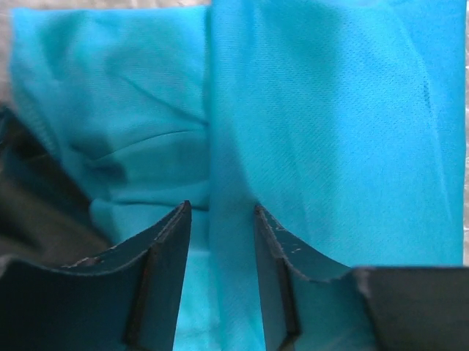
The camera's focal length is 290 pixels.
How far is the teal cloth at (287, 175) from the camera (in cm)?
15.8
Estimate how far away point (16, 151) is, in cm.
13.5
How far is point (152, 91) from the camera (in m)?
0.162
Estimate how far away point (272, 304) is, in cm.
7.5
